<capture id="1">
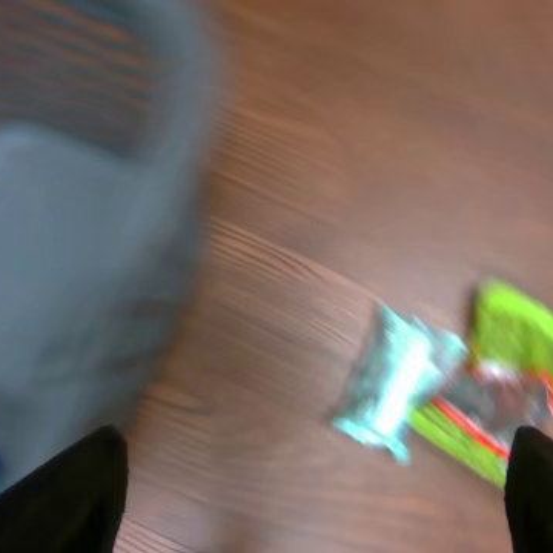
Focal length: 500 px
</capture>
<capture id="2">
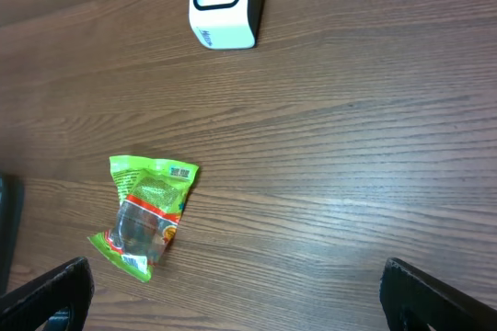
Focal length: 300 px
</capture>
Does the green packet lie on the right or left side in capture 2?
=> left
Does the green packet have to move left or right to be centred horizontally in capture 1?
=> left
